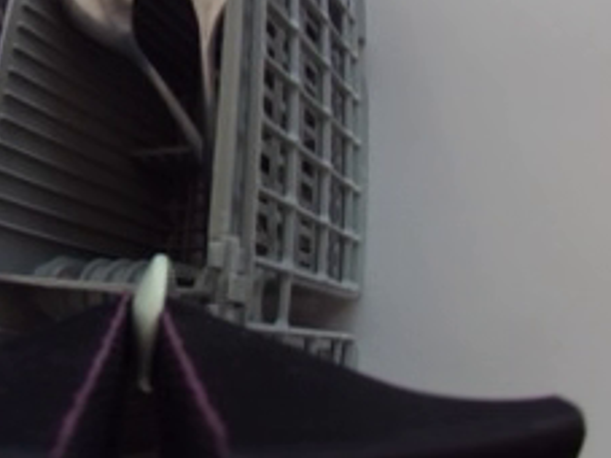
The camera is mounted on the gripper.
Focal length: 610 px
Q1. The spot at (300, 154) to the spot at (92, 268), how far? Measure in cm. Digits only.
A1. 6

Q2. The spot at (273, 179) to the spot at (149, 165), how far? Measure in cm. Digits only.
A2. 8

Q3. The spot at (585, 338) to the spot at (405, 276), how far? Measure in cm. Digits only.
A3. 7

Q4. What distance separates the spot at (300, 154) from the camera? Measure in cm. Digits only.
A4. 15

